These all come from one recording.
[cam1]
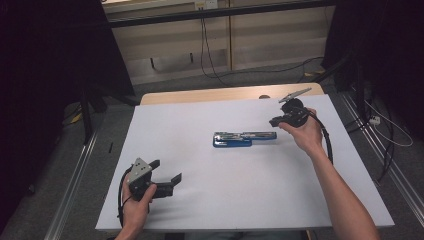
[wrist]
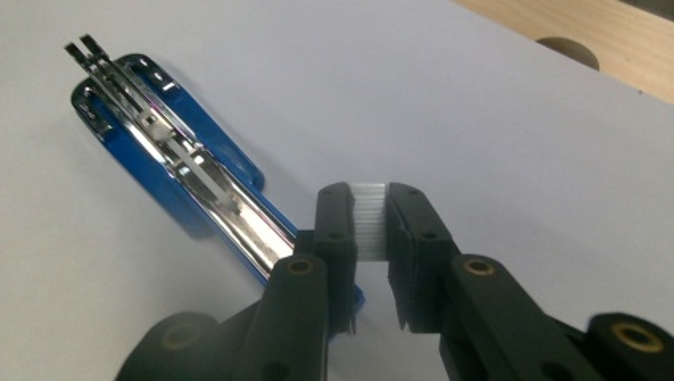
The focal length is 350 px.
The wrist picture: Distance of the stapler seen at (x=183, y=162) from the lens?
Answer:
16.2 centimeters
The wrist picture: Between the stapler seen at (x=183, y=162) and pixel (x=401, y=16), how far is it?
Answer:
17.7 centimeters
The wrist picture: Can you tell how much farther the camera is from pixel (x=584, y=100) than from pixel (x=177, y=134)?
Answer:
3.1 centimeters
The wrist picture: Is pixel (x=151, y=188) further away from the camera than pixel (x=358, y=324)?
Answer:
Yes
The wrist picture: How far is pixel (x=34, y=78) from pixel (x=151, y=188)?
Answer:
14.3 centimeters
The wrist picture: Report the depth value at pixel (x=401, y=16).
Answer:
23.9 centimeters
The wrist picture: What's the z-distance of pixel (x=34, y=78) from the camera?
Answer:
23.5 centimeters
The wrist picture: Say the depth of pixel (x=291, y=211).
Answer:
18.2 centimeters
